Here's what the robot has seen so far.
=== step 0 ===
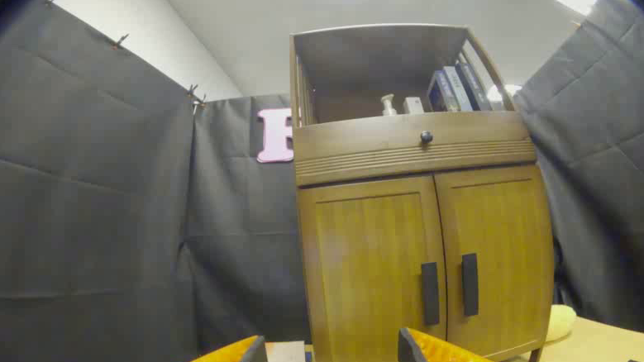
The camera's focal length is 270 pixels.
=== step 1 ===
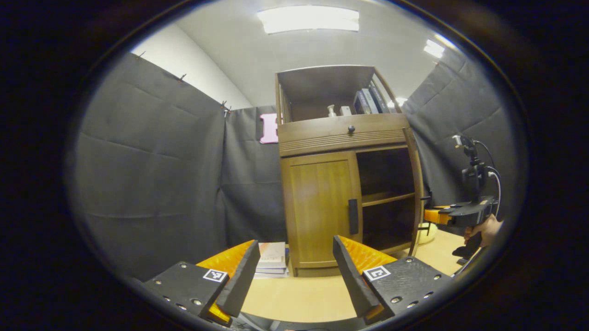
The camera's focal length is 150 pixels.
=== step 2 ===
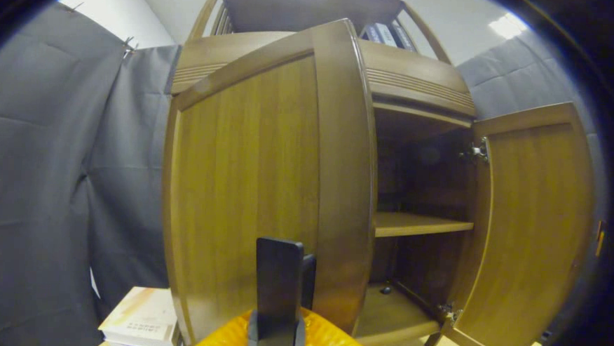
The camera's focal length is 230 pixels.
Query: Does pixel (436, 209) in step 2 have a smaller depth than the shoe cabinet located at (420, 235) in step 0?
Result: No.
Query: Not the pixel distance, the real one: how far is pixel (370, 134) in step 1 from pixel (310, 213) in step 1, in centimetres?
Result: Around 32.3 cm.
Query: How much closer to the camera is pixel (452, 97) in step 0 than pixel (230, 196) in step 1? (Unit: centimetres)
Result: 30.8 cm.
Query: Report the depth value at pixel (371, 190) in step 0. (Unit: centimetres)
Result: Around 42.0 cm.
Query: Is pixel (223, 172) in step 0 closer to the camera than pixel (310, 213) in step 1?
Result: No.
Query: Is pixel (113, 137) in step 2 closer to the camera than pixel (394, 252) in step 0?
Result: No.
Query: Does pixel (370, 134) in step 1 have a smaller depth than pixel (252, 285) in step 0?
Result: Yes.
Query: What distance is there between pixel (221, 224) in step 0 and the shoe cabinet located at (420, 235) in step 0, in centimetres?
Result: Around 66.3 cm.
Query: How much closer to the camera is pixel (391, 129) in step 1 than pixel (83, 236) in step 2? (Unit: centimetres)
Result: 10.2 cm.
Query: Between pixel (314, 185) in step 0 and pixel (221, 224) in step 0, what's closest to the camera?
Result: Pixel (314, 185) in step 0.
